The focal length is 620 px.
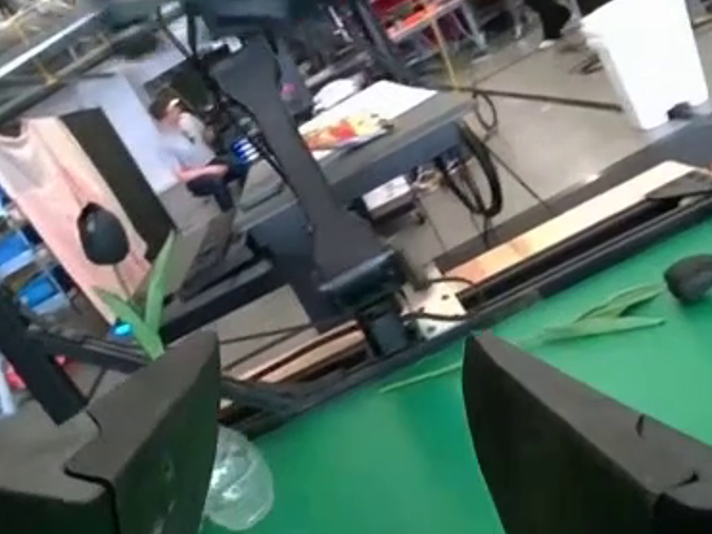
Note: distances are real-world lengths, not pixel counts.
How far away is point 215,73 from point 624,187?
51.5 cm

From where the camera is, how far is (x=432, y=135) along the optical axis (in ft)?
3.359

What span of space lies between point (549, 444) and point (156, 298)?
0.438 metres

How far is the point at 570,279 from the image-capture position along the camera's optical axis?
0.682 meters

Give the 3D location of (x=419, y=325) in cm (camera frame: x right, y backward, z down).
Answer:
(6.8, -70.7, 6.5)

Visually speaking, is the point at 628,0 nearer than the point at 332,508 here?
No

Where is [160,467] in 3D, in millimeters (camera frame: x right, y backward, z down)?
(-23, -70, 23)

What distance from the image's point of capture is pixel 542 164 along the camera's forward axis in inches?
139.66

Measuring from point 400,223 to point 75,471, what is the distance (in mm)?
3368

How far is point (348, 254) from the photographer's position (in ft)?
2.121

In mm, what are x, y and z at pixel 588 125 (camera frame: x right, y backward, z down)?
(1325, -3717, -816)

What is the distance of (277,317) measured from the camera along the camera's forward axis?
111.3 centimetres

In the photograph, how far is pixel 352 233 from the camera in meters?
0.648

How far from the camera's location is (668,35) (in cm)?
315.3

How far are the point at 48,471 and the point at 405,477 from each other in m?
0.511

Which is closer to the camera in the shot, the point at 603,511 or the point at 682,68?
the point at 603,511

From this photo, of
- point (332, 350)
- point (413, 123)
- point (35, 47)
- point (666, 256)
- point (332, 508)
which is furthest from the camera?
point (35, 47)

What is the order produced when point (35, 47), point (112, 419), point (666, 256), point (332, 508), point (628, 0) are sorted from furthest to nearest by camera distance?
point (35, 47)
point (628, 0)
point (666, 256)
point (332, 508)
point (112, 419)

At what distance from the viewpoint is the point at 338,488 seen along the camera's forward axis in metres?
0.561

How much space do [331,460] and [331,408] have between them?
0.287ft

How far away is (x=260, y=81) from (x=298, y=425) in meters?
0.373

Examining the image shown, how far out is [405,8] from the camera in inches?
183.47
